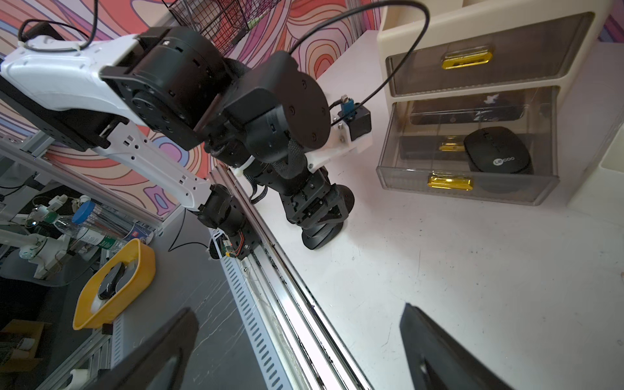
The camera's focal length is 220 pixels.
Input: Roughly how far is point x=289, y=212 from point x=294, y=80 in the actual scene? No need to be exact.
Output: approximately 16 cm
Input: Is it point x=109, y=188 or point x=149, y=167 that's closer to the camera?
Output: point x=149, y=167
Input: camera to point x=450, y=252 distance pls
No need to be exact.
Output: approximately 36 cm
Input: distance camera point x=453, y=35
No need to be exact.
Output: approximately 25 cm
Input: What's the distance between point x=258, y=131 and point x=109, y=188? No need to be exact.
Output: approximately 71 cm
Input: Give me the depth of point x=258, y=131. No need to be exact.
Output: approximately 19 cm
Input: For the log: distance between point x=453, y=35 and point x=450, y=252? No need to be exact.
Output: approximately 29 cm
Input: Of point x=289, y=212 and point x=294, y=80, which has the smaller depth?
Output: point x=294, y=80
